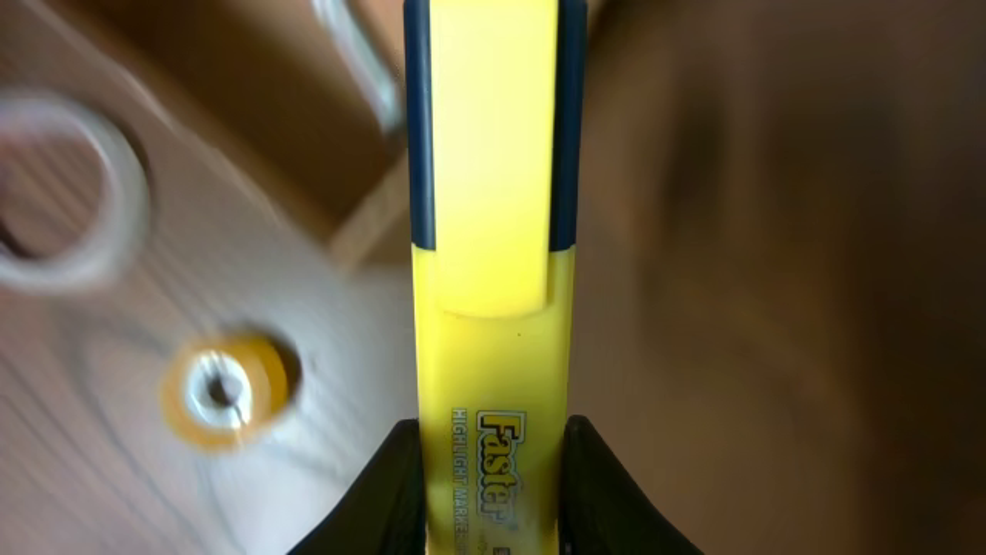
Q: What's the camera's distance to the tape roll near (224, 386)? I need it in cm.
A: 25.5
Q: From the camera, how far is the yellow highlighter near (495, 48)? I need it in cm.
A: 6.0
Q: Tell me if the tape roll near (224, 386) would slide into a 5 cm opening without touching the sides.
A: No
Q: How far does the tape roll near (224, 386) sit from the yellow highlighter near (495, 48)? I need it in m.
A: 0.252
